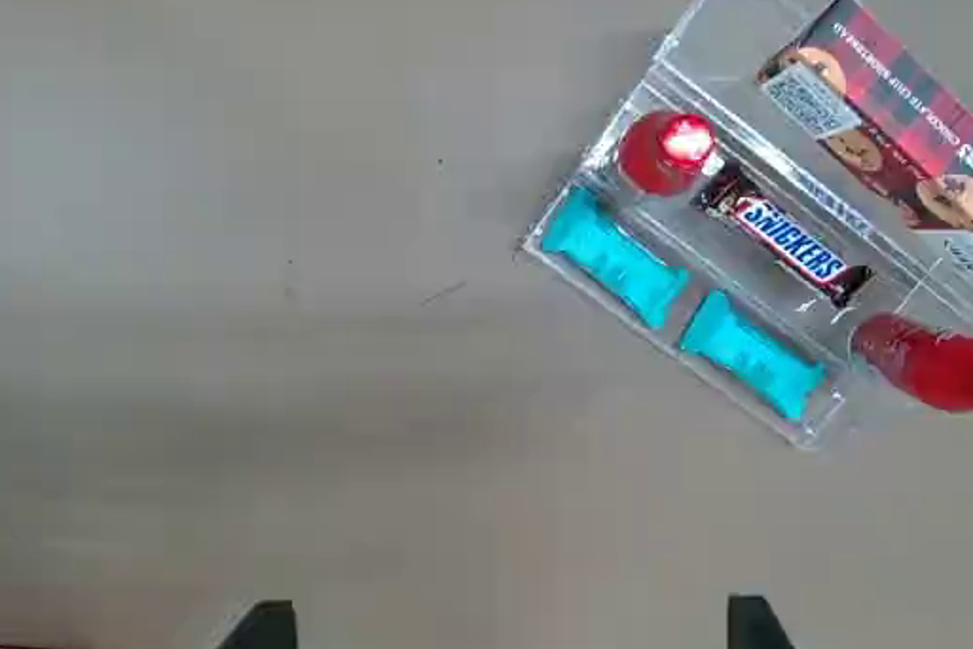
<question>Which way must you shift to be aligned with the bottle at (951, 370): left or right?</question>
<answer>right</answer>
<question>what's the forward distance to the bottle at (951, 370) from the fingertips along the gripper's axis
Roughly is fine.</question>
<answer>29 centimeters</answer>
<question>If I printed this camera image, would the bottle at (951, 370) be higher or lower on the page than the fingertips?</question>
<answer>higher</answer>
